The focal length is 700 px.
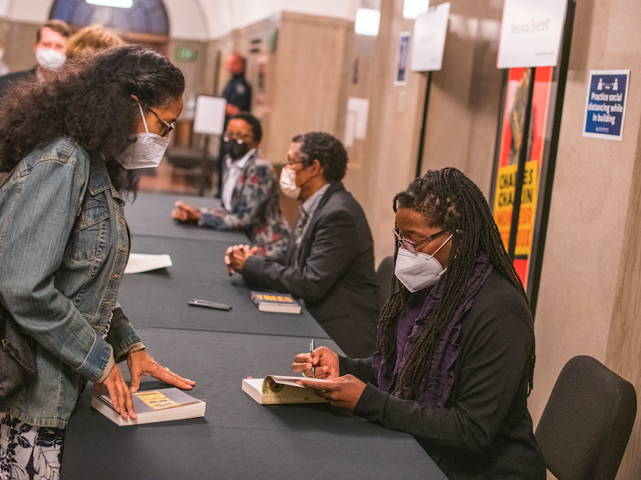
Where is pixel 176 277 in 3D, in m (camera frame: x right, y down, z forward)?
(-0.69, 0.18, 3.35)

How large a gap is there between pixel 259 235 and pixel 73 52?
1.63 m

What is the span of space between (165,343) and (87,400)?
564 mm

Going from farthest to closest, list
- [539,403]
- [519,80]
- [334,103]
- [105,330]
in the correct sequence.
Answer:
[334,103] → [519,80] → [539,403] → [105,330]

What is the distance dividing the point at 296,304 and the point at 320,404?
108cm

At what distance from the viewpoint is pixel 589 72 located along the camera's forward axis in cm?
321

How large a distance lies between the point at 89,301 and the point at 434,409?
35.5 inches

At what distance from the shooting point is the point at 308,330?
8.92ft

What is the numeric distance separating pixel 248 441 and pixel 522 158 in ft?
8.85

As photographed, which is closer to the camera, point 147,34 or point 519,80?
point 519,80

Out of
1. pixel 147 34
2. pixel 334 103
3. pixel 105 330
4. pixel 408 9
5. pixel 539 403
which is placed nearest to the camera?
pixel 105 330

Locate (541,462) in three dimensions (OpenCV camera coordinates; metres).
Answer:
(0.58, 0.58, 1.84)

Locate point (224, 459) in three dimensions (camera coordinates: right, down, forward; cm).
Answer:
(-21, 48, 153)

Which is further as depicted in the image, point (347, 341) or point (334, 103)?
point (334, 103)

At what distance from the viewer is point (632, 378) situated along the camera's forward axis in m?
2.55

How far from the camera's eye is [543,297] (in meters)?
3.49

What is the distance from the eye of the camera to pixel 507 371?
1.75m

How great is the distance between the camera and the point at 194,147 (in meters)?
16.2

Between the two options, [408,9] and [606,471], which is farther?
[408,9]

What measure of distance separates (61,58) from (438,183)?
3352 mm

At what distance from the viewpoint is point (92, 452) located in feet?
4.92

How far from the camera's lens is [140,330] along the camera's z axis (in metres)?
2.42

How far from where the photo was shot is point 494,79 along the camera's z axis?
202 inches
